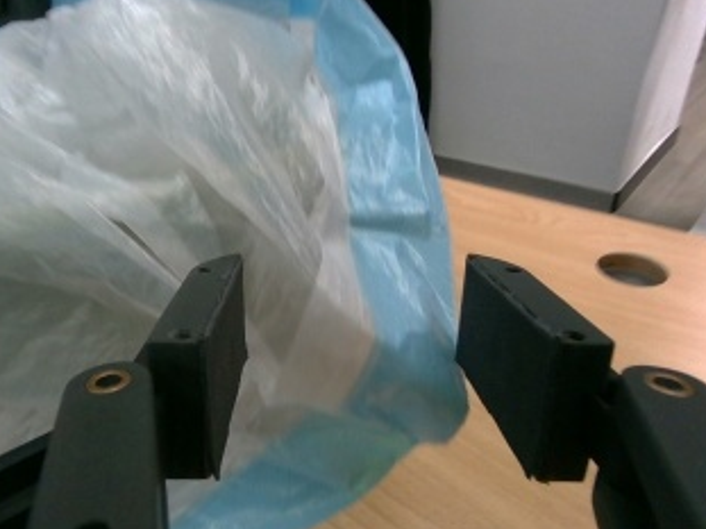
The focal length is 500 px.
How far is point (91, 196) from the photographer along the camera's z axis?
0.109m

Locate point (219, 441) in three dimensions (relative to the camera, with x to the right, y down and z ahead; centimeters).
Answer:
(-2.1, 2.7, 7.5)

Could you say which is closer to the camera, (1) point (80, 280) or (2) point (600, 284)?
(1) point (80, 280)

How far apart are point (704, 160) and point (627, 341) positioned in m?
2.066

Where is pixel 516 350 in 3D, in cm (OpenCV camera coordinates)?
(2.6, 1.4, 8.2)

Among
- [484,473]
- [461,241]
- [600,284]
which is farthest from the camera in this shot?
[461,241]

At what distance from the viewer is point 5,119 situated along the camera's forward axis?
11.2 centimetres

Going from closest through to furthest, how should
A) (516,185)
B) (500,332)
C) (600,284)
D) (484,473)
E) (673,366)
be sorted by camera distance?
(500,332) → (484,473) → (673,366) → (600,284) → (516,185)

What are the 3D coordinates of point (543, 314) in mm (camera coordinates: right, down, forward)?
(29, 8, 80)

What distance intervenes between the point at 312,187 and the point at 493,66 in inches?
70.59

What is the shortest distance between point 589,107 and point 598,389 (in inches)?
69.96

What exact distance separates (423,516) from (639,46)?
5.376 feet

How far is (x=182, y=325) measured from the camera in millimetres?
71

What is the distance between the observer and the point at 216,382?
0.243 feet

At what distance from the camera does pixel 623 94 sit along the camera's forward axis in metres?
1.557

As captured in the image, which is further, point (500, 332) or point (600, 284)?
point (600, 284)

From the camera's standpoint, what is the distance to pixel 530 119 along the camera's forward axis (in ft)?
5.694

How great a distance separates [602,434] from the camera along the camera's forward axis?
7.1 cm

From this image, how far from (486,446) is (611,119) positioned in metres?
1.612

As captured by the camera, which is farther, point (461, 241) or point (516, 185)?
point (516, 185)

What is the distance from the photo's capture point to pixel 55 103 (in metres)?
0.119

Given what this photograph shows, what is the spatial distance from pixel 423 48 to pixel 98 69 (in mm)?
1799

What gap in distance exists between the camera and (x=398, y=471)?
26.9 cm
